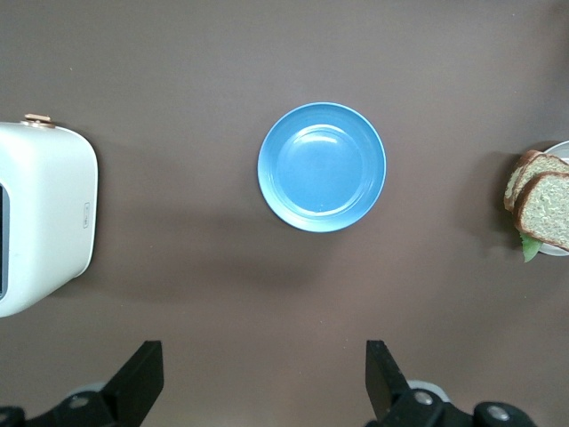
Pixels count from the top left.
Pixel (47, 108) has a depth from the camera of 50.4 cm.
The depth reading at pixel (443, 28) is 52.7 cm.
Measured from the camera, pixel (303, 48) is 51.7 cm away.
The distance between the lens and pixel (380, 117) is 54.6 cm.
